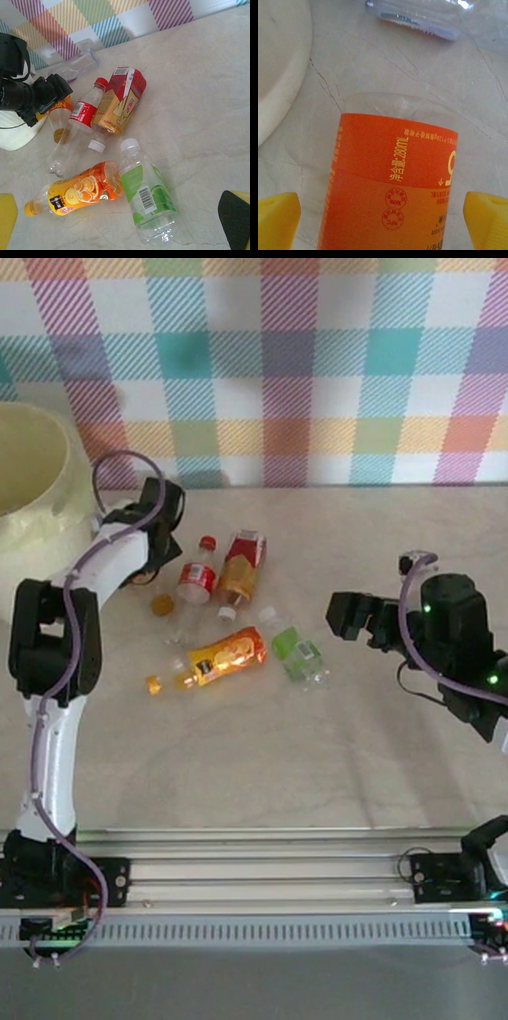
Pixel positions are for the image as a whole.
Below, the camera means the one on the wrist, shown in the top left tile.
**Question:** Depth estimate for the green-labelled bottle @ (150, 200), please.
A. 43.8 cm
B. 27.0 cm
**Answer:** B.

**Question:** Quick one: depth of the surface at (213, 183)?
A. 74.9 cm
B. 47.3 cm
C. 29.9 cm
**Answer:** C.

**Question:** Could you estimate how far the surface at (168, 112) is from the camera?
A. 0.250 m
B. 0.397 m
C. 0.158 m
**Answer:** B.

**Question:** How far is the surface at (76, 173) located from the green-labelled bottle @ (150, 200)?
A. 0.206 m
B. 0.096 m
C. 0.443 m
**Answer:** A.

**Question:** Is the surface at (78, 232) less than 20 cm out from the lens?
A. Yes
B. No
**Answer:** B.

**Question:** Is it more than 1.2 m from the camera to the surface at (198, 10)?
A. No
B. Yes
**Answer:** A.

